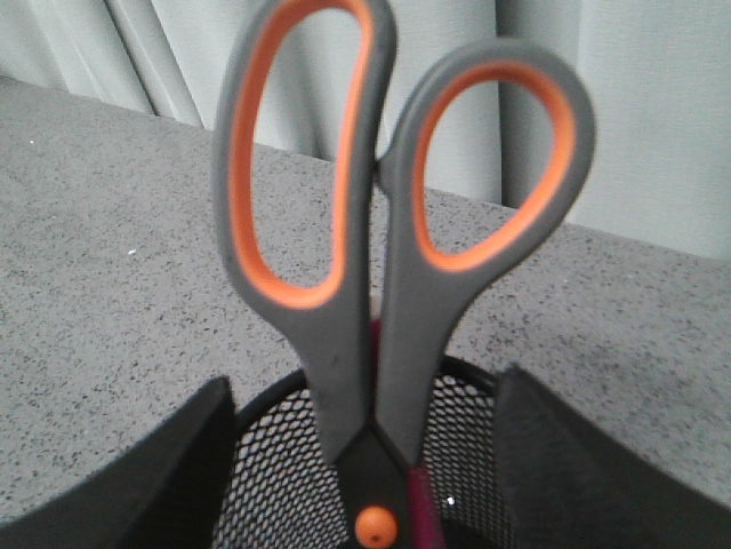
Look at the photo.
what in-plane offset gets the end effector aligned with the orange pivot screw in the wrist cam view
(Unit: centimeters) Return JSON. Positive means left and up. Answer: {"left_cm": -0.1, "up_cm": -2.8}
